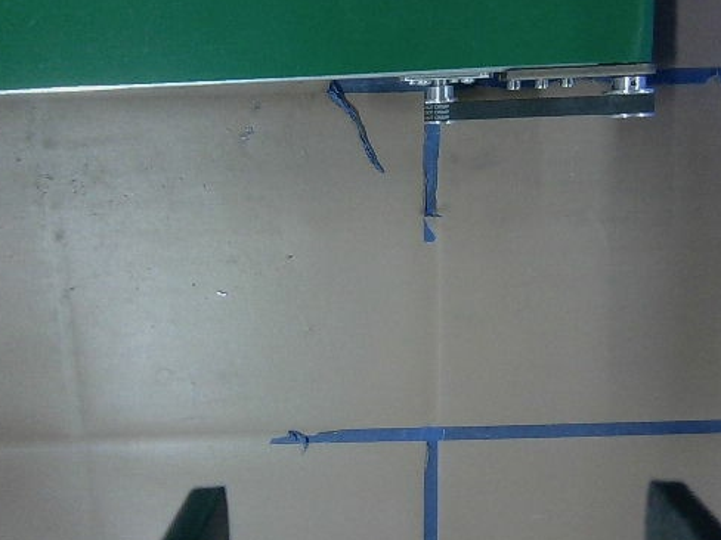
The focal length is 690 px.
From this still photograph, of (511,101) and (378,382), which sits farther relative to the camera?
(378,382)

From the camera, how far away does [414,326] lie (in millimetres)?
467

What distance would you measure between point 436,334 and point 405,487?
0.384 ft

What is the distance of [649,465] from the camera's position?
48.6 centimetres

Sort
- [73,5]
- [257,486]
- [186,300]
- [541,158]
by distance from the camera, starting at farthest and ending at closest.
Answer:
[257,486], [186,300], [541,158], [73,5]

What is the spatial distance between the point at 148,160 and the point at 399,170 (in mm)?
162

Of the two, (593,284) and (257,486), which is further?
(257,486)

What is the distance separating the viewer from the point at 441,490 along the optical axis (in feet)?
1.623

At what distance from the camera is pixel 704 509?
0.425ft

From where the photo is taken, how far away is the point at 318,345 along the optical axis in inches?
18.57

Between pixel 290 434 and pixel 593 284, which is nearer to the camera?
pixel 593 284

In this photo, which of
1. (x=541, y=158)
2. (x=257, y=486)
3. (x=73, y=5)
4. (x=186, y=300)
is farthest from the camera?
(x=257, y=486)

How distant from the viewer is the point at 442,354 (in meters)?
0.471

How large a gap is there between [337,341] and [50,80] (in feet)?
0.770

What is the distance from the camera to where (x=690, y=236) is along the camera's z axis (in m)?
0.447

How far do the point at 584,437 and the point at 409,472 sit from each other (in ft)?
0.412

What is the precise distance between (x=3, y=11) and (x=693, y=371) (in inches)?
18.74

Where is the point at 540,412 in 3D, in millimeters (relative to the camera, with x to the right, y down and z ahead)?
(125, 100, 479)

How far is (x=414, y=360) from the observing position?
0.472 meters

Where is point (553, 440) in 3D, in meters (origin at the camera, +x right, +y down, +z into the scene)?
(0.136, 0.120, 0.484)

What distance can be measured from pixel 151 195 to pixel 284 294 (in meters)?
0.108

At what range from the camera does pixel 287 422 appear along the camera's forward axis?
486mm

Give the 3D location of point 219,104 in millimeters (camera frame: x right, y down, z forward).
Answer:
(-89, -105, 435)
